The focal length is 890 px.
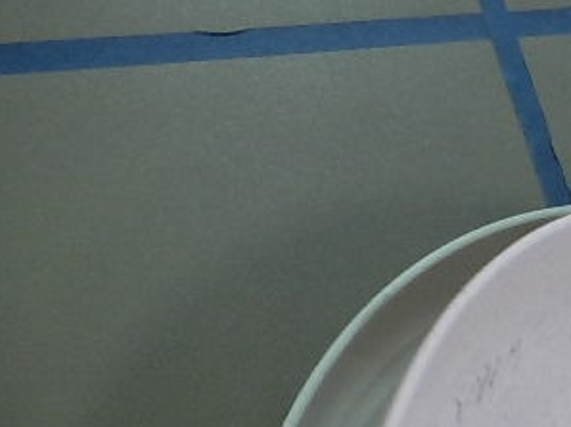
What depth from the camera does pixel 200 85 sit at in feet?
0.845

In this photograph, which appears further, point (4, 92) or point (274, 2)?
point (274, 2)

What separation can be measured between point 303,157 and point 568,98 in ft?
0.311

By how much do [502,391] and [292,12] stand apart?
13.1 centimetres

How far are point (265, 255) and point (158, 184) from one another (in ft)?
0.116

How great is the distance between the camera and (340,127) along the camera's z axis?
0.868ft

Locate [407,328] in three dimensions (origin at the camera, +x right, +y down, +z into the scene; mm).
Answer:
(29, 27, 212)

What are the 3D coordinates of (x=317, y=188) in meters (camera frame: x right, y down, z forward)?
(0.009, -0.007, 0.256)

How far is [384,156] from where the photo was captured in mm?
265

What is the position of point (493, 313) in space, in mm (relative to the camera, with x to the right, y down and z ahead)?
(49, 23, 210)

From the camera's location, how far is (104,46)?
0.834ft

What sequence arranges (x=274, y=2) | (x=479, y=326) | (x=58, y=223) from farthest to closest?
(x=274, y=2)
(x=58, y=223)
(x=479, y=326)

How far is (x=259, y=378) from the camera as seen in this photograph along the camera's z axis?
0.232m

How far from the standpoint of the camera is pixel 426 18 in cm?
28.7

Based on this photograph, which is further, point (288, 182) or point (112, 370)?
point (288, 182)

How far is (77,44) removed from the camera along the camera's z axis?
0.252 metres

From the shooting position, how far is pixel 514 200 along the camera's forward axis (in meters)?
0.272

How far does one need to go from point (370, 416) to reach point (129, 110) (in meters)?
0.109

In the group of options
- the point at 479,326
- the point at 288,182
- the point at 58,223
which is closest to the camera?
the point at 479,326

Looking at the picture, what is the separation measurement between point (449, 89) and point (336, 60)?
37mm

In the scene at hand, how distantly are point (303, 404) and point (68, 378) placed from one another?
62mm

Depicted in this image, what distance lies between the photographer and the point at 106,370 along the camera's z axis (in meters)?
0.223

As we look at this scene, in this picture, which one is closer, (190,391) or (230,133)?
(190,391)
